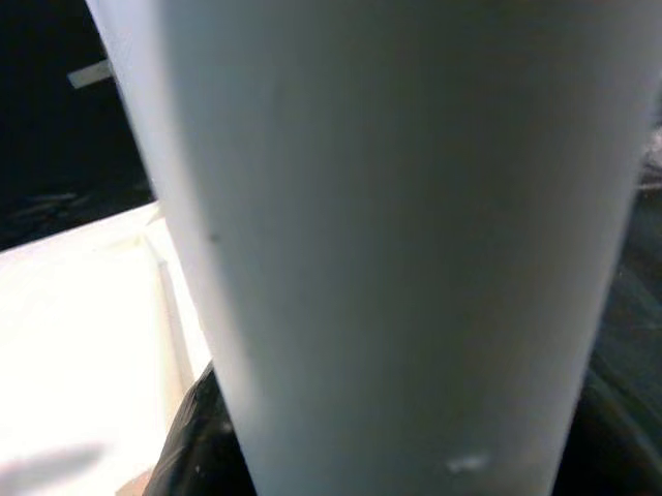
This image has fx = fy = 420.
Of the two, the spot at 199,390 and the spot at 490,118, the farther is the spot at 199,390.
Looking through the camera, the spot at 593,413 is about 6.1cm away.
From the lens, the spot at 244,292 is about 5.2cm away.
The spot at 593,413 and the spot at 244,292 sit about 5.3cm from each other.
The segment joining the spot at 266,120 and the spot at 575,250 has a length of 3.9cm.
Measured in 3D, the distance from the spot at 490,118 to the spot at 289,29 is 2.0cm.
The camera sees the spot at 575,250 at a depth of 5.0cm.
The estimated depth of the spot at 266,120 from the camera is 4.1cm.
